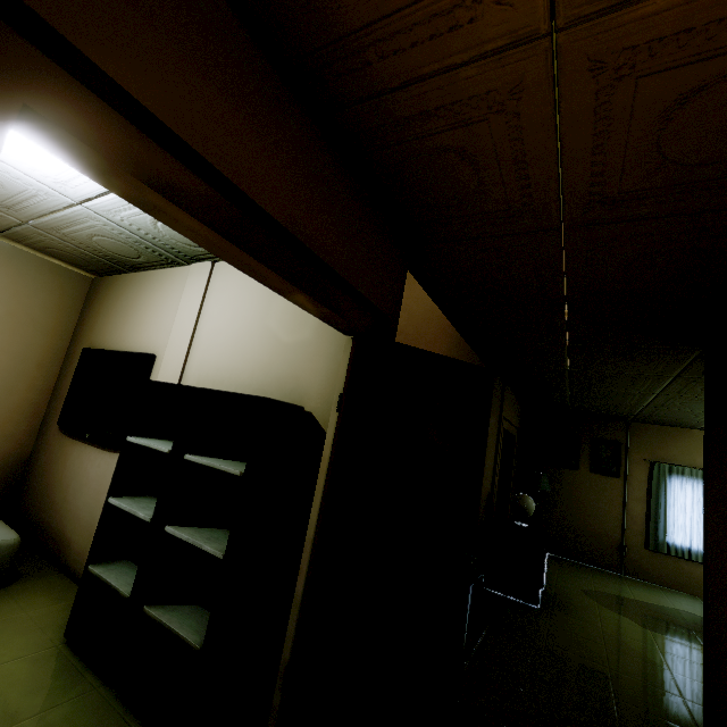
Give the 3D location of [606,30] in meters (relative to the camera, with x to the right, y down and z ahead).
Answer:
(0.68, -0.94, 1.02)

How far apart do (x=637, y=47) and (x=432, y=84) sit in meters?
0.60

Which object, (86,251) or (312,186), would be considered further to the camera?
(86,251)

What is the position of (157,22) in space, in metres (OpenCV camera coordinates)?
(-0.53, -0.88, 0.94)

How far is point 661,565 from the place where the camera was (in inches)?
252

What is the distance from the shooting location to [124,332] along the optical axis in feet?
11.9

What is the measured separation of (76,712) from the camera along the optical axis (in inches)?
70.9

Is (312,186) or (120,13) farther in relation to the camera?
(312,186)

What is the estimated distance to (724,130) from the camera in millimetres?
1234

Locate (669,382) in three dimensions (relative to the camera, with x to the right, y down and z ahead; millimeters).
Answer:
(3504, 215, 4160)

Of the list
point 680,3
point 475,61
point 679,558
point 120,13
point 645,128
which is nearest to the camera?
point 120,13

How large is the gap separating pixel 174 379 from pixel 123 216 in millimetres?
1264

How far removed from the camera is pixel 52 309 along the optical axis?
13.2ft

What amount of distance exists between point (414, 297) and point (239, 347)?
12.8ft

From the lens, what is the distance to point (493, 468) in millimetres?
5422

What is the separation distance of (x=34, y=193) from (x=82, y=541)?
2.73 meters

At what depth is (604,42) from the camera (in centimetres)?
105

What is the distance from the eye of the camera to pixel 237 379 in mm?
2639

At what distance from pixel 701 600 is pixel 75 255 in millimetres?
10014

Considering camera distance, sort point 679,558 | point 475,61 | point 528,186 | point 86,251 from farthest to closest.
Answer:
1. point 679,558
2. point 86,251
3. point 528,186
4. point 475,61

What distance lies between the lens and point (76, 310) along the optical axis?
4203 mm

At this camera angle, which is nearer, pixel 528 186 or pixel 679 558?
pixel 528 186

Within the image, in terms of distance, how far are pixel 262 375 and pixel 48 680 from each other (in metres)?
1.99
